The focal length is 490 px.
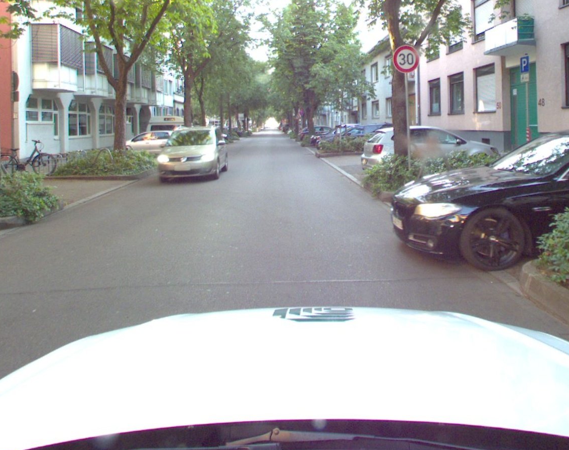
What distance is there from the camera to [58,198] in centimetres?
1034

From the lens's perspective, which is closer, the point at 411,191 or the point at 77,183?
the point at 411,191

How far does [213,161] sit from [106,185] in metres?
3.08

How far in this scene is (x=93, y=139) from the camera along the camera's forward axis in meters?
30.4

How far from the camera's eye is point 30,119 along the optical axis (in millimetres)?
23324

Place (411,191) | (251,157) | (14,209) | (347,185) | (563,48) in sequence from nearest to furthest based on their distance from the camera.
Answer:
(411,191), (14,209), (347,185), (563,48), (251,157)

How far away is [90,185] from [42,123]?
40.4 ft

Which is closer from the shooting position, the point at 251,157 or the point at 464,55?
the point at 464,55

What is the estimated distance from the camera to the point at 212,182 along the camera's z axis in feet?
45.8

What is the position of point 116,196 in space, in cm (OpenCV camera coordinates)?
(-404, -78, 1222)

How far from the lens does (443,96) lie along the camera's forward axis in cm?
2425

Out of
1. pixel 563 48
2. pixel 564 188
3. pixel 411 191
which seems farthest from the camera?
pixel 563 48

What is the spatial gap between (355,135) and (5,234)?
20887mm

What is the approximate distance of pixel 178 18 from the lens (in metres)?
17.4

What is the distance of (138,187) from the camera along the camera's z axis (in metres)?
13.6

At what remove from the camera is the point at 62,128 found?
2573 centimetres

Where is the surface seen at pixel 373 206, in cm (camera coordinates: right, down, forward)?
(173, -41, 940)

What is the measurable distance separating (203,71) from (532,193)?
104 feet

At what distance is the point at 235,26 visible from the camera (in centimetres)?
2816

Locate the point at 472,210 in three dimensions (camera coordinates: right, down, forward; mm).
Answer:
(1997, -174, 5141)

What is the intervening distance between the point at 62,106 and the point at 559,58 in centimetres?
2309

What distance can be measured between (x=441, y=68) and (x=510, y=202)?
70.0 ft

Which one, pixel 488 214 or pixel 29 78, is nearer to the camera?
pixel 488 214
